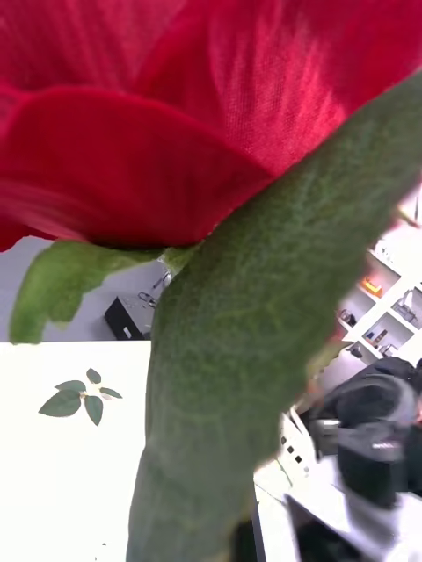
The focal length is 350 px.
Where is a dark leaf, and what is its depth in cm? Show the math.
Location: (63, 402)
Edge pixels: (46, 403), (80, 403)
Span in pixels = 80 − 46 = 34 px
Real span ≈ 5.6 cm
Depth = focal length × real span ÷ span in pixels = 350 × 5.6 ÷ 34 = 57.6 cm
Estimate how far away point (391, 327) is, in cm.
507.2
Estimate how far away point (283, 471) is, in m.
0.775
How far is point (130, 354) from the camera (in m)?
0.800
